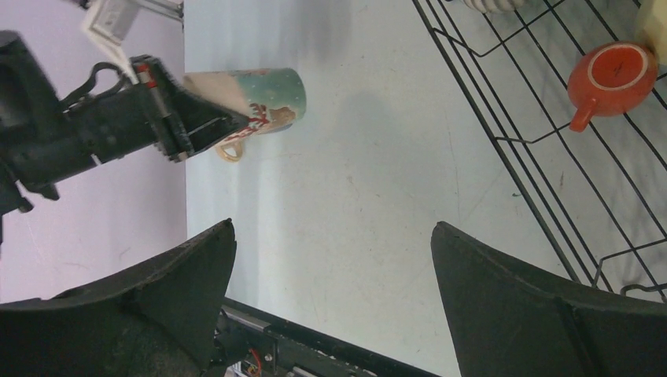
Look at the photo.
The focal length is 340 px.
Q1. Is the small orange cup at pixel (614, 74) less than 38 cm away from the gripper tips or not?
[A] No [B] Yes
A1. [B]

